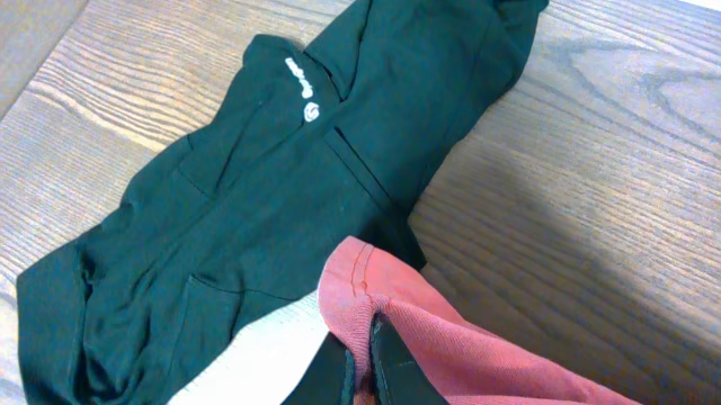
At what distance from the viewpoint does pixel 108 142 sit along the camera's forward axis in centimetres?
37.8

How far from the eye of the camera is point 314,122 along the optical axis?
338 millimetres

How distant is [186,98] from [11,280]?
24.3 centimetres

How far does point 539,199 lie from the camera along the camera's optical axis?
322 mm

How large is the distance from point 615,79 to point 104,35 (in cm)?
54.5

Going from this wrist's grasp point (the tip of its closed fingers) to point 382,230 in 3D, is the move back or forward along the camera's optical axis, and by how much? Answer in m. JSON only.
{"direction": "forward", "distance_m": 0.218}

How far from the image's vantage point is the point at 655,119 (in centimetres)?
32.9

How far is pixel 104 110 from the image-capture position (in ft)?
1.274

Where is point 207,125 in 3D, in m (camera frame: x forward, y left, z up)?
(0.351, 0.150, 0.075)

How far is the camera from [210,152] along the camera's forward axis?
0.340 metres

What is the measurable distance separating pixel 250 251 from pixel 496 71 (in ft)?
0.905

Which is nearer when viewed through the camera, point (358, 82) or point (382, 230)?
point (382, 230)

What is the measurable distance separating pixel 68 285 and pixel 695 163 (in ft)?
1.872

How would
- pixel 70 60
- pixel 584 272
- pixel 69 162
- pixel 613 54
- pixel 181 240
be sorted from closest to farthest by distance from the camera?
pixel 584 272 → pixel 181 240 → pixel 613 54 → pixel 69 162 → pixel 70 60

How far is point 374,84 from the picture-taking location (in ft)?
1.134

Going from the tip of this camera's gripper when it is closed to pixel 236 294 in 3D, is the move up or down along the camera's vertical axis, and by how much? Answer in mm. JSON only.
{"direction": "down", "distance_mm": 43}

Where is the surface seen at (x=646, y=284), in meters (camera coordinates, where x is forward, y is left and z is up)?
(0.297, -0.232, -0.067)

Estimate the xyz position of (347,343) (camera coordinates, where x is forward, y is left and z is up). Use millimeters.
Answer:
(77, 3, -30)

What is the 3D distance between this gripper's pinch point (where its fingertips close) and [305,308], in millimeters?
236

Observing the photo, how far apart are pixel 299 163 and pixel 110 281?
0.201 meters

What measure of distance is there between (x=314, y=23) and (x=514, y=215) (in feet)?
0.925

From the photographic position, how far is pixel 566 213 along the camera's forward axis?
1.040 feet

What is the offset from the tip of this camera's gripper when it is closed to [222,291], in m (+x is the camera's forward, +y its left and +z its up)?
(0.210, 0.117, -0.041)

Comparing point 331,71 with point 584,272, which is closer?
point 584,272

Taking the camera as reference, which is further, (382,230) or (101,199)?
(101,199)

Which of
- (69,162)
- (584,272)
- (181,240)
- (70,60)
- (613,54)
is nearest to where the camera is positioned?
(584,272)

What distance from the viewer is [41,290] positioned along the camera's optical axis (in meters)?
0.332
